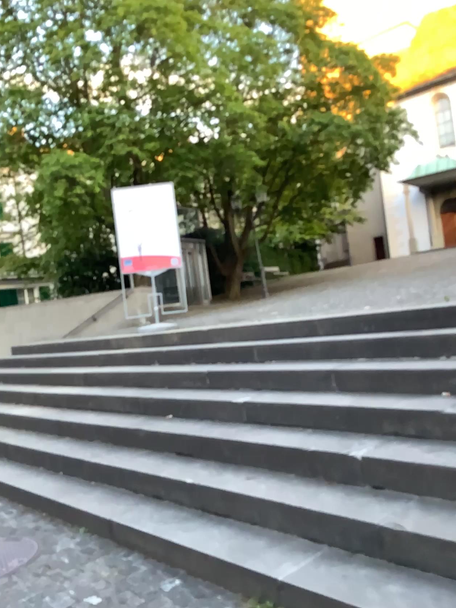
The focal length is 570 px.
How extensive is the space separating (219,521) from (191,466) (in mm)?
576

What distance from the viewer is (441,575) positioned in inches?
83.4

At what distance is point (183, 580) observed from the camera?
8.73 feet

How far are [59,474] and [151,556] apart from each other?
63.3 inches

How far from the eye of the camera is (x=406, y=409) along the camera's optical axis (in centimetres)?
305

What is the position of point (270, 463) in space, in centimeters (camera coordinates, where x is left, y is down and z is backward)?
(-24, 89, -319)

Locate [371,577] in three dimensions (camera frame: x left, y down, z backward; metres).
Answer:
(-0.54, 1.04, -2.18)

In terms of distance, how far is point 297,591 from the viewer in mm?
2229

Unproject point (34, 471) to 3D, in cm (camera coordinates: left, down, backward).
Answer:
(149, 129, -445)

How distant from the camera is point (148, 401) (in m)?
4.81

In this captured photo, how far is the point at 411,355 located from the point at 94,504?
2157mm

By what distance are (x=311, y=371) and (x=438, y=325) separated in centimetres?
91

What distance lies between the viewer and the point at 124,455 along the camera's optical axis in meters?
4.03

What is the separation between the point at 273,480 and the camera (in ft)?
9.91

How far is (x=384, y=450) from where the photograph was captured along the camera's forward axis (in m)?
2.80

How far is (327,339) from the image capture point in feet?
14.0

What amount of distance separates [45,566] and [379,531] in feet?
5.91

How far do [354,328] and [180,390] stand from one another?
153 cm
